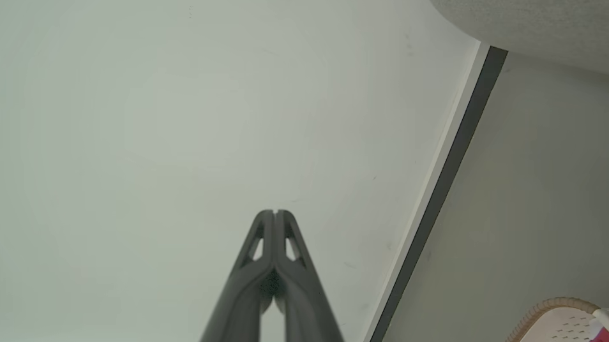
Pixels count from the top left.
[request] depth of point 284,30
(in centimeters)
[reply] 58.5 cm
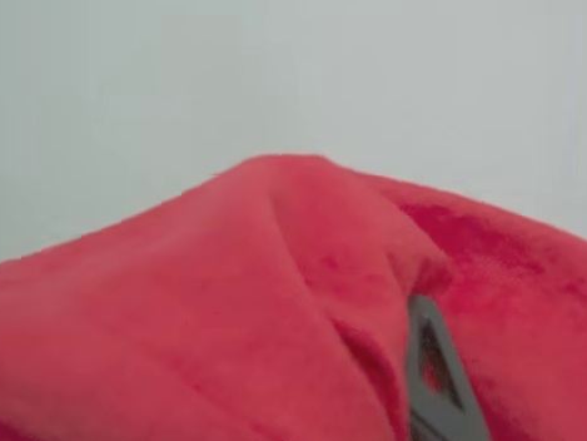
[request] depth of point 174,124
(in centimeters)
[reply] 72.6 cm
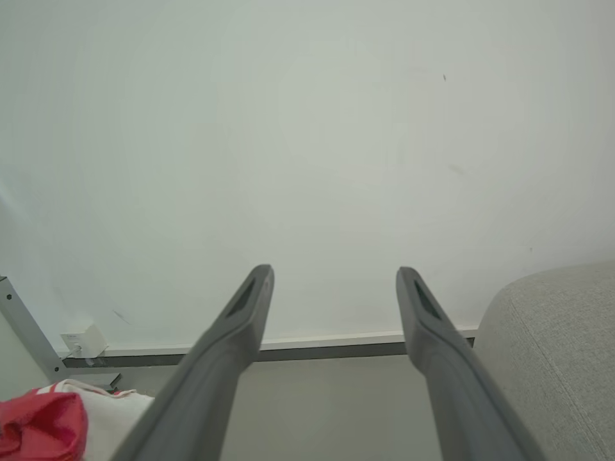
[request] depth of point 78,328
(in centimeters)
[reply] 92.5 cm
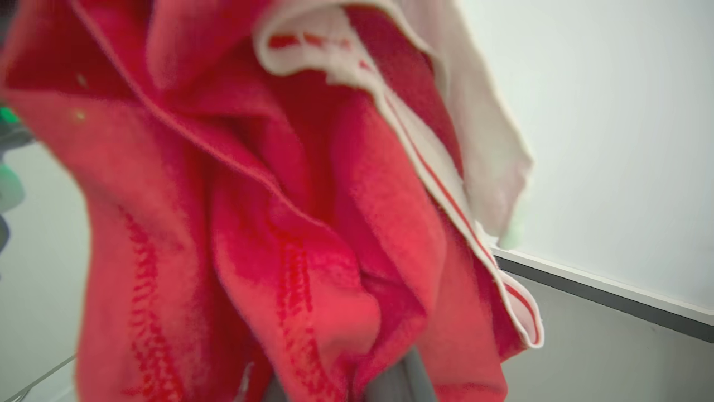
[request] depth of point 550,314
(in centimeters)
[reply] 58.0 cm
